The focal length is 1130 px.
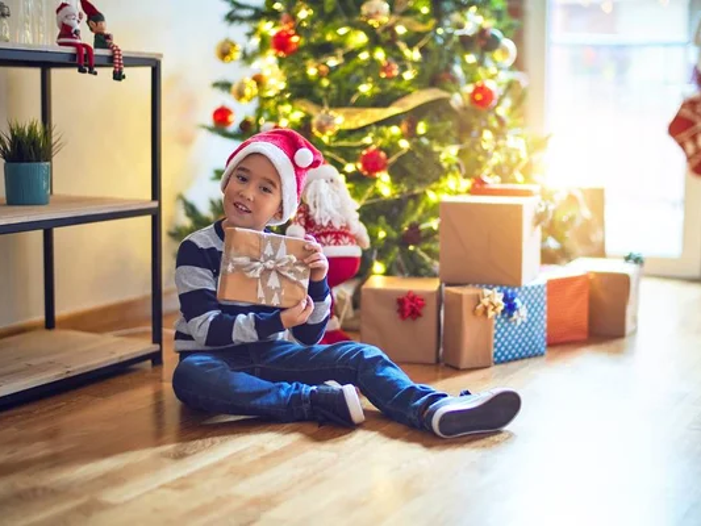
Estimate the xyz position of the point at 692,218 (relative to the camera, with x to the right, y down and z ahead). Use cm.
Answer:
(136, -18, 450)

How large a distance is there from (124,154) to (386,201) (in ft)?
2.76

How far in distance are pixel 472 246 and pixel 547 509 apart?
1249 mm

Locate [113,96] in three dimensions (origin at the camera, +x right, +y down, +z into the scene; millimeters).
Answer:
(-728, -512, 3464)

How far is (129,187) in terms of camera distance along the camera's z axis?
11.8ft

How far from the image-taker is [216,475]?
2.10 meters

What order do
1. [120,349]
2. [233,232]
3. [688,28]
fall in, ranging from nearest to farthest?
[233,232] < [120,349] < [688,28]

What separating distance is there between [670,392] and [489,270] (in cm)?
61

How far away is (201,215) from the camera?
149 inches

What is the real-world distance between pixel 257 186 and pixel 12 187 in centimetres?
62

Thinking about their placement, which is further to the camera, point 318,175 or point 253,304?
point 318,175

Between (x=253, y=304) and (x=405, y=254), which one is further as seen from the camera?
(x=405, y=254)

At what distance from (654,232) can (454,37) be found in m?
1.50

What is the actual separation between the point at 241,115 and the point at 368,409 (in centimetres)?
185

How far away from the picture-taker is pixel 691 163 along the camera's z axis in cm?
445

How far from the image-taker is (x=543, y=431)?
7.92 feet

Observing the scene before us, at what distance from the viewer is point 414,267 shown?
11.8 feet

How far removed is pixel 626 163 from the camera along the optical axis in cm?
468

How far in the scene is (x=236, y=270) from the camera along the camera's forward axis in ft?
8.06

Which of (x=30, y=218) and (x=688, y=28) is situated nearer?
(x=30, y=218)

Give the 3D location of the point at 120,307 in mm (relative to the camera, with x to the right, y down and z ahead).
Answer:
(-724, 139, 3544)

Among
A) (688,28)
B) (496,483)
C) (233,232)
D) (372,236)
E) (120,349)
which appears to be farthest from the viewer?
(688,28)

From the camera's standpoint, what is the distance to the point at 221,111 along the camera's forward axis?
143 inches
